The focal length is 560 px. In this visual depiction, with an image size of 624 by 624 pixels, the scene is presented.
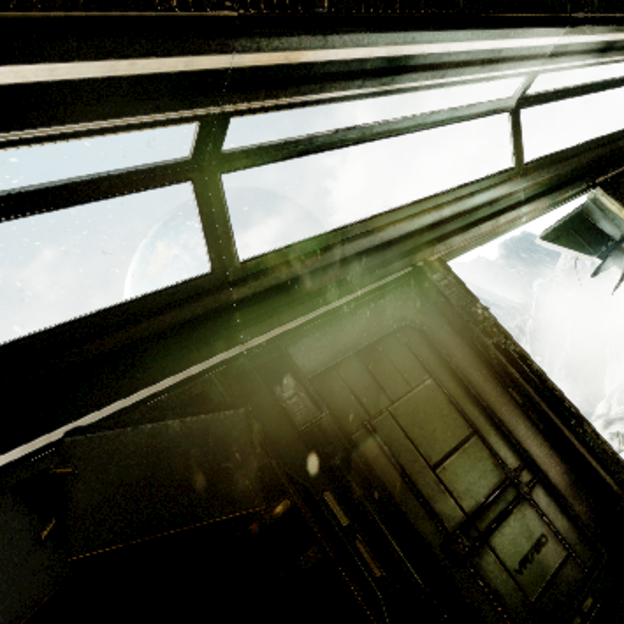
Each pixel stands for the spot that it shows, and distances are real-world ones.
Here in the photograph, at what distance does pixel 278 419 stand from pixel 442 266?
6.62 ft

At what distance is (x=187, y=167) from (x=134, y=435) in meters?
1.54

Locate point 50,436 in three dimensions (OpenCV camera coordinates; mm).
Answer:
(-1323, 618, 3230)

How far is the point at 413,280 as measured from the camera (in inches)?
188

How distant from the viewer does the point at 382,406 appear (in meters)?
4.03

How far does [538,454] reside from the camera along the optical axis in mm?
4193

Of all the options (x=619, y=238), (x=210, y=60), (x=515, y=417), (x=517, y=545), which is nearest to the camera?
(x=210, y=60)

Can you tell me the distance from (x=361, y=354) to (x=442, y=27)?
7.94 ft

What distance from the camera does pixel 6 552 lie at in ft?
9.68

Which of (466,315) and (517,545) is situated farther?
(466,315)

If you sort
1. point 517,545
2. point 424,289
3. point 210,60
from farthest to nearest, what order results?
point 424,289 > point 517,545 > point 210,60

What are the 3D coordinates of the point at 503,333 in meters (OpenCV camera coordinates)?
(1.59, 0.17, 4.52)

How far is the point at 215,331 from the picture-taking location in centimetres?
372

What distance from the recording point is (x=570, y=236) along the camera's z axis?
23.6ft

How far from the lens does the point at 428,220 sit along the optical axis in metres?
4.83

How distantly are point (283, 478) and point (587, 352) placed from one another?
1906cm

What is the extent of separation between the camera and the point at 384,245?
453 cm

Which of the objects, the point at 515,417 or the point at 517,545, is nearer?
the point at 517,545

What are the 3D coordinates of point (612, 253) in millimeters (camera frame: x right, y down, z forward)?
(4028, -762, 7032)

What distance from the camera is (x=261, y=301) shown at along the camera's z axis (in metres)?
3.89

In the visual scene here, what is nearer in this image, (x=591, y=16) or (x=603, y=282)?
(x=591, y=16)

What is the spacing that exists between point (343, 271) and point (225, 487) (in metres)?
1.73

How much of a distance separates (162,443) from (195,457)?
0.20 metres
